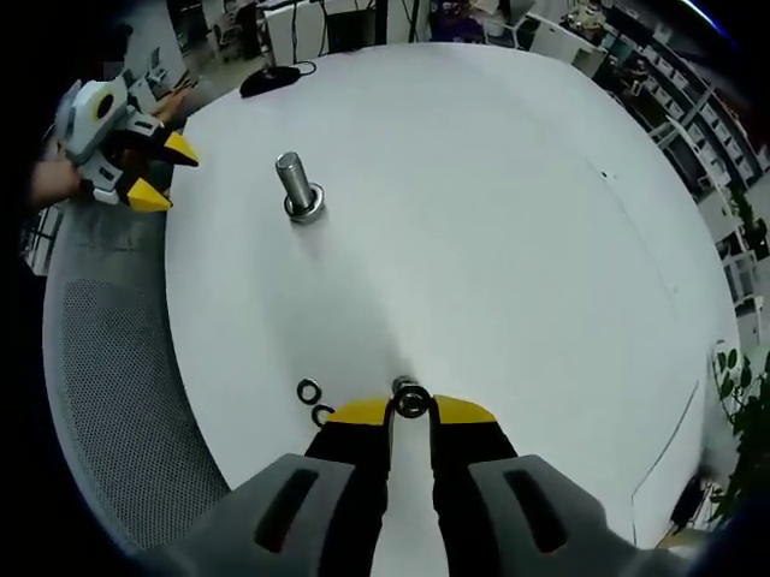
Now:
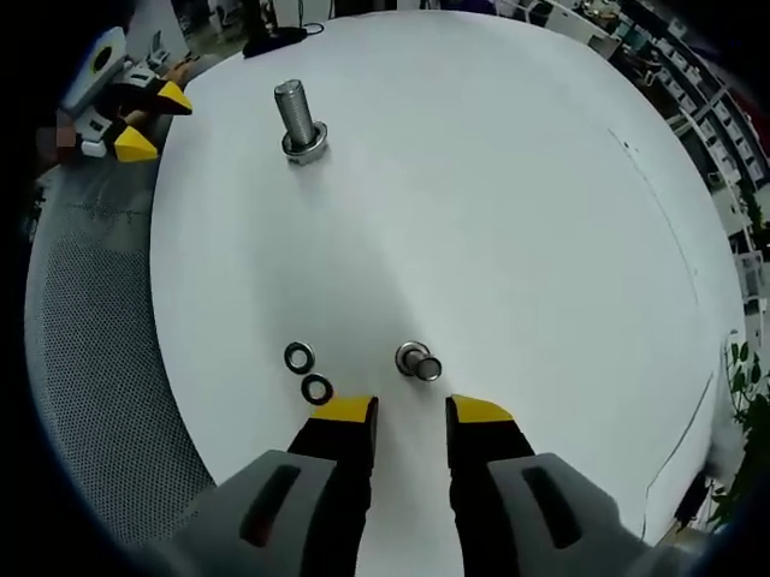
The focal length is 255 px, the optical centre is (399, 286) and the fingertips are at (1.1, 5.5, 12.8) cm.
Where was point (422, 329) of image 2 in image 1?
[412, 361]
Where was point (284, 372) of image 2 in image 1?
[296, 402]
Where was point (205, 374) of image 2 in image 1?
[226, 403]
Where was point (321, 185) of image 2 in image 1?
[322, 243]
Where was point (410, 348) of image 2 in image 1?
[402, 380]
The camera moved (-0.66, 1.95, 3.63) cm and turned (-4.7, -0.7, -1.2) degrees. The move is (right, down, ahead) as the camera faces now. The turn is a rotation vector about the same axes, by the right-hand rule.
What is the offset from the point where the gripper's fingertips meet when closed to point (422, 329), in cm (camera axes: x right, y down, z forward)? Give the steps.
In image 1: (412, 361)
Lens distortion: too large to triangulate
Depth by eye ≈ 14.8 cm
Right of the camera = (x - centre x) * depth / focal length = (422 - 399) * 14.8 / 255 = 1.3 cm
Down from the camera = (y - centre y) * depth / focal length = (329 - 286) * 14.8 / 255 = 2.5 cm
From the fingertips = (right, down, depth) - fingertips = (1.3, 2.5, 14.8) - (1.1, 5.5, 12.8) = (0.2, -3.0, 2.0) cm
Is that point where the fingertips would close? no
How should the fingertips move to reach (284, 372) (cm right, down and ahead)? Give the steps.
In image 1: (296, 402)
Lens distortion: too large to triangulate
Depth by eye ≈ 13.8 cm
Right of the camera ≈ -7.0 cm
Down from the camera ≈ 5.2 cm
From the fingertips = (right, down, depth) - fingertips = (-7.0, 5.2, 13.8) - (1.1, 5.5, 12.8) = (-8.1, -0.3, 1.0) cm
Is that point where the fingertips would close? no
